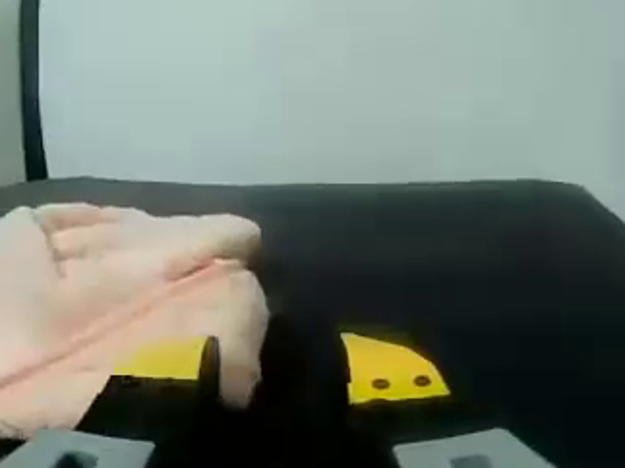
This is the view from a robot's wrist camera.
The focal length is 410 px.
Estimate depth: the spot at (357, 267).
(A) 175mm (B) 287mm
B
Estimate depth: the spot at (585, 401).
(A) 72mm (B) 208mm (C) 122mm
C
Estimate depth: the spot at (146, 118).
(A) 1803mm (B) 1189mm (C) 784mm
C
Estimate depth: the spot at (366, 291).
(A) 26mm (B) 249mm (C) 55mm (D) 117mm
B
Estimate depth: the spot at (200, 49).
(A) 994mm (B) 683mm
B
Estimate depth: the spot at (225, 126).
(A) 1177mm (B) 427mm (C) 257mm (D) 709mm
D
